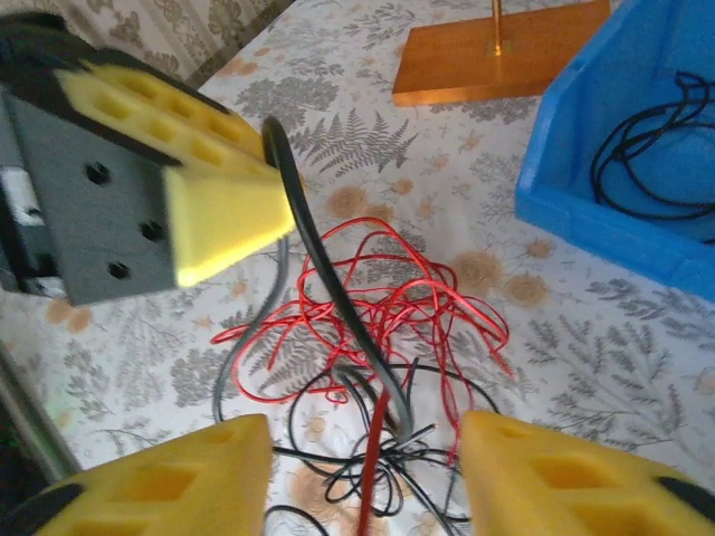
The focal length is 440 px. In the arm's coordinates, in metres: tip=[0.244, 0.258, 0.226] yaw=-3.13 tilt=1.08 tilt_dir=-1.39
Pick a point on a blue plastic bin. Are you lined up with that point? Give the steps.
Blue plastic bin: at (651, 39)
Where the gripper would land if lowered straight down: (467, 522)
Error right in the image ≈ 0.197 m
Error up in the image ≈ 0.313 m
Image right, in the arm's axes = (cos(yaw), sin(yaw)) = (cos(-3.13), sin(-3.13)) = (-1.000, -0.012)
Image up, in the arm's axes = (-sin(yaw), cos(yaw)) = (0.012, -1.000)
Move = error right × image right + error up × image up = 0.197 × (-1.000, -0.012) + 0.313 × (0.012, -1.000) = (-0.193, -0.315) m
Goal = tip + move = (0.244, 0.258) + (-0.193, -0.315) = (0.051, -0.057) m
Distance to move = √((-0.193)² + (-0.315)²) = 0.369 m
Lined up (within 0.02 m)? 0.369 ≥ 0.02, so no
